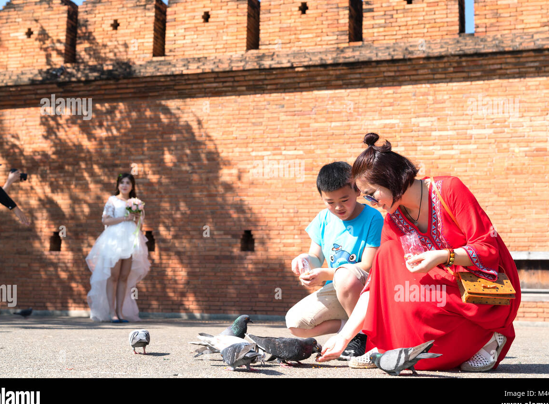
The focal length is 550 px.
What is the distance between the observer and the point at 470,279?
3164 millimetres

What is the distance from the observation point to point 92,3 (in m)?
10.8

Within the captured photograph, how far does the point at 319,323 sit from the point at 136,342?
1.40 m

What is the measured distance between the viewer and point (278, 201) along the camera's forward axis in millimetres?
9556

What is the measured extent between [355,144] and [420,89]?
1.40m

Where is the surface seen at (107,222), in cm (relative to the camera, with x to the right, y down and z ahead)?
(-261, 32, 866)

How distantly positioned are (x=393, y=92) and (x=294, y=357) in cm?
664

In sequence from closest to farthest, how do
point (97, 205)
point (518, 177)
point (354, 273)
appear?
point (354, 273), point (518, 177), point (97, 205)

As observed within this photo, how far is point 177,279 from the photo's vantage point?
32.2 feet

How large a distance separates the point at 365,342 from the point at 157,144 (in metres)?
7.00

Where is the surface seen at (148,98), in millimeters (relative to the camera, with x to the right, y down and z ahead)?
(-2372, -1941, 10408)

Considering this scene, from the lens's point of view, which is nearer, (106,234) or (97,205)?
(106,234)

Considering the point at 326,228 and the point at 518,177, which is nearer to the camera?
the point at 326,228

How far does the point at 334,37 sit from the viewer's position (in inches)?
378

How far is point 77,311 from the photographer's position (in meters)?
10.1

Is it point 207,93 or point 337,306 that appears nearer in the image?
point 337,306

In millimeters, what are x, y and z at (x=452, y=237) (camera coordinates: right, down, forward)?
(1053, 208, 3268)

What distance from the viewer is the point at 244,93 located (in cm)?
995

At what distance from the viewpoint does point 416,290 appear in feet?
10.8

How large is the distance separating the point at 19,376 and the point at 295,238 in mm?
6504

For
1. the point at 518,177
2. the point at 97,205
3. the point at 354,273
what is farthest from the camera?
the point at 97,205

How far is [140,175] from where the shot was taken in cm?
1028

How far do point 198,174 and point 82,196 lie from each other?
233 cm
